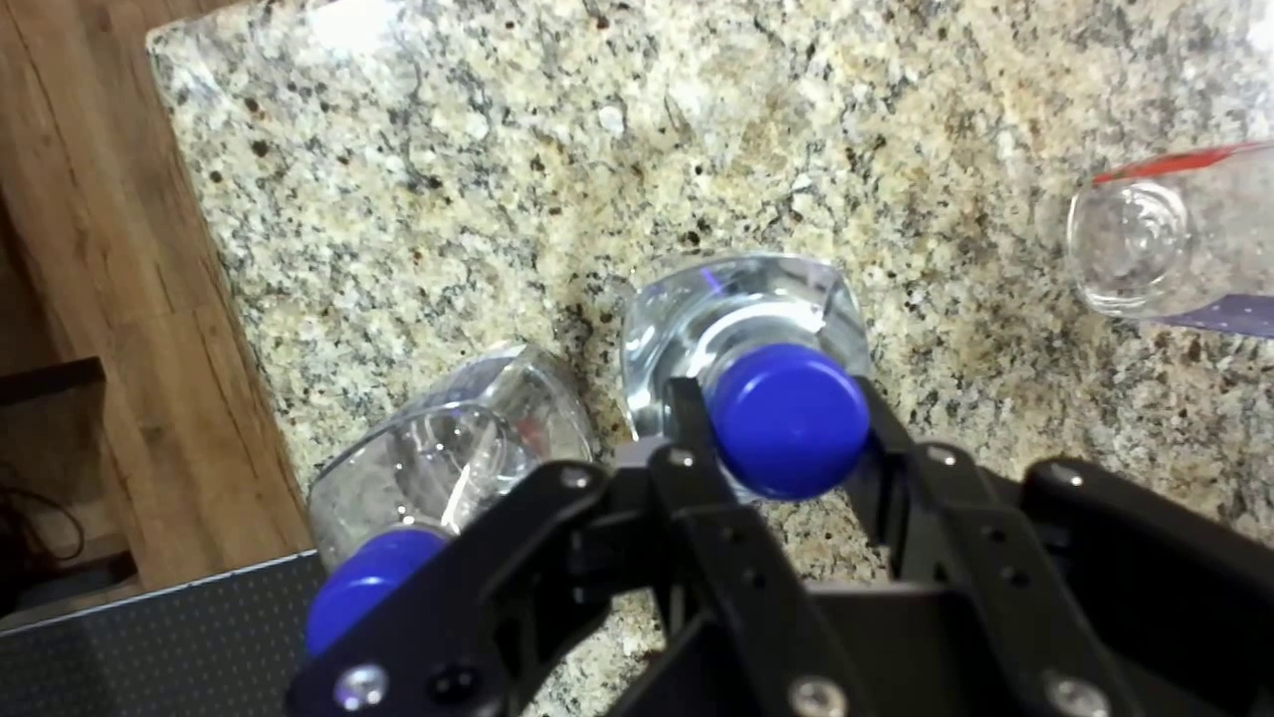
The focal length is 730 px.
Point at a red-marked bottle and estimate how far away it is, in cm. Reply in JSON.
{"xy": [1204, 234], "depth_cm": 23.4}
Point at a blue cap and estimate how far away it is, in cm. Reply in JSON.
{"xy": [791, 423], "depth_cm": 14.1}
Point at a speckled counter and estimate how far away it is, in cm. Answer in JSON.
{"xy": [447, 169], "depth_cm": 30.2}
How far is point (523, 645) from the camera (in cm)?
10.2
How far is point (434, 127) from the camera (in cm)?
30.0
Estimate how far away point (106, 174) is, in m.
1.11
